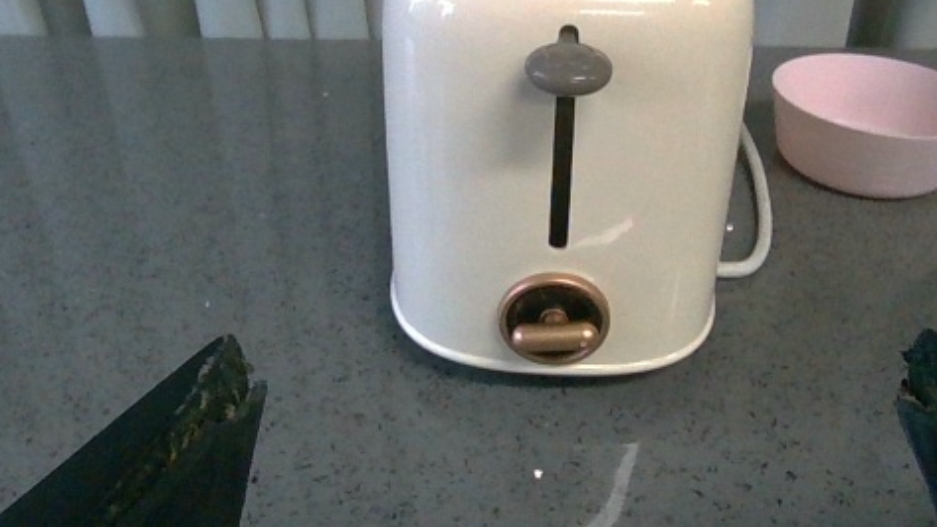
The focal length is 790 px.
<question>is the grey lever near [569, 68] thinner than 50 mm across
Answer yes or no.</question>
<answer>yes</answer>
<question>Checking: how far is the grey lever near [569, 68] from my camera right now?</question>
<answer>roughly 21.1 cm</answer>
